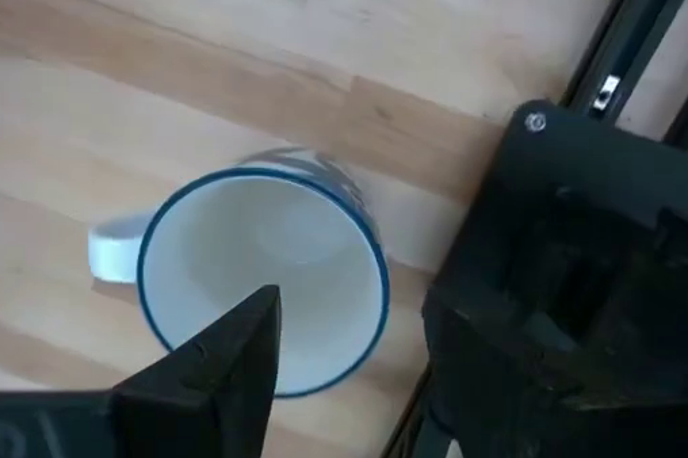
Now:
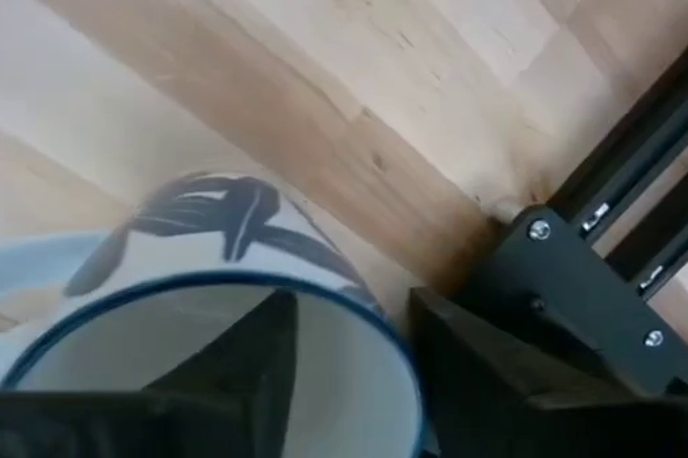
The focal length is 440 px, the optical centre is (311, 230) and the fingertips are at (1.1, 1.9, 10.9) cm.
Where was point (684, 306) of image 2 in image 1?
out of view
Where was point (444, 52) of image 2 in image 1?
[404, 9]
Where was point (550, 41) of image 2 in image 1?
out of view
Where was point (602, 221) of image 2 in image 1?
[616, 95]
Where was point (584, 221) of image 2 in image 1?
[594, 100]
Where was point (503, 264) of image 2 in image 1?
[510, 164]
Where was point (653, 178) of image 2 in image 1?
[663, 30]
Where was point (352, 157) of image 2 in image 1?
[360, 116]
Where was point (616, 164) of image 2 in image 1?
[609, 35]
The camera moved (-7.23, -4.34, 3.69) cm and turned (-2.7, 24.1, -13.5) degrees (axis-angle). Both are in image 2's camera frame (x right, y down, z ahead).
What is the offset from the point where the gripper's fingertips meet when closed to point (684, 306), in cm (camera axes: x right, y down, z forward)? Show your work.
Match in image 1: out of view, so can't triangulate
Depth by eye ≈ 22.7 cm
Right of the camera ≈ 19.5 cm
Down from the camera ≈ 4.0 cm
From the fingertips = (right, down, depth) − fingertips = (19.5, 4.0, 22.7) − (1.1, 1.9, 10.9) = (18.4, 2.1, 11.8) cm
Would closing now pinch that exact spot? no
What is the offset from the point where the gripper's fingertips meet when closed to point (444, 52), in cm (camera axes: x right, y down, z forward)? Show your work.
Match in image 1: (404, 9)
Lens distortion: small
Corrected for the turn = (404, 9) rotated by (2.7, -24.1, 13.5) degrees = (270, -6)
Disparity in x = 270 − 444 = -174 px
Pixels from centre = 270 − 311 = -41 px
Depth = (focal length × move right − pixels from centre × move ahead) ÷ disparity = (440 × (-7.23) − (-41) × 3.69) ÷ (-174) = (-3181.2 − (-151.29)) ÷ (-174) = -3029.91 ÷ (-174) = 17.4 cm
Right of the camera = (x − centre x) × depth ÷ focal length = (444 − 311) × 17.4 ÷ 440 = 5.3 cm
Down from the camera = (y − centre y) × depth ÷ focal length = (52 − 230) × 17.4 ÷ 440 = -7.0 cm
From the fingertips = (right, down, depth) − fingertips = (5.3, -7.0, 17.4) − (1.1, 1.9, 10.9) = (4.2, -8.9, 6.5) cm
Would closing now pinch that exact spot? no
